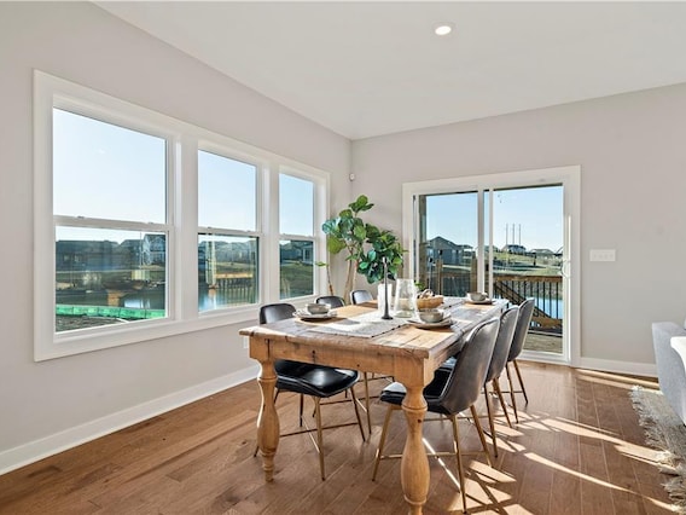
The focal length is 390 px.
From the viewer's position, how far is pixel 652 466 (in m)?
2.17

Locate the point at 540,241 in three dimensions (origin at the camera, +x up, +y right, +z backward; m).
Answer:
(0.18, 2.24, -4.48)

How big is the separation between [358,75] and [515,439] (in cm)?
324

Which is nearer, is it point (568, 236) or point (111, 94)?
point (111, 94)

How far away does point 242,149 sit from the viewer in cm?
378

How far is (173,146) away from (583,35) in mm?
3331

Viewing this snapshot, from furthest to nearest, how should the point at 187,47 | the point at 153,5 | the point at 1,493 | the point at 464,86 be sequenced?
the point at 464,86 → the point at 187,47 → the point at 153,5 → the point at 1,493

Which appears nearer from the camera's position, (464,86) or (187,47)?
(187,47)

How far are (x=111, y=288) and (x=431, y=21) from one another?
2987mm

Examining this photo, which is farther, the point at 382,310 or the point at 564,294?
the point at 564,294

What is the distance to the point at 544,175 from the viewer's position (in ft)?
14.4

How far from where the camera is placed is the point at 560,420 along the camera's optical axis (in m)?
2.82

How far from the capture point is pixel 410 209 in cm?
523

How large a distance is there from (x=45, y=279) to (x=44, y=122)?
0.94 m

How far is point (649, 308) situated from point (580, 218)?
1098mm

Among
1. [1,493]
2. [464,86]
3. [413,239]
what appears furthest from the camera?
[413,239]

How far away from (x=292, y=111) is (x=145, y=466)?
364cm

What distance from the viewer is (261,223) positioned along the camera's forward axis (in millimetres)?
4141

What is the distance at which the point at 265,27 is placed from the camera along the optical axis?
9.48 feet

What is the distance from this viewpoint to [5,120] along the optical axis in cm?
219

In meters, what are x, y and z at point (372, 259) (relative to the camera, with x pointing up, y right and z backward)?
(-0.02, 0.37, -4.88)

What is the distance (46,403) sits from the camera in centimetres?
236

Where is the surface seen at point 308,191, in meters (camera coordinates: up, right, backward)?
(0.83, -0.44, -4.99)
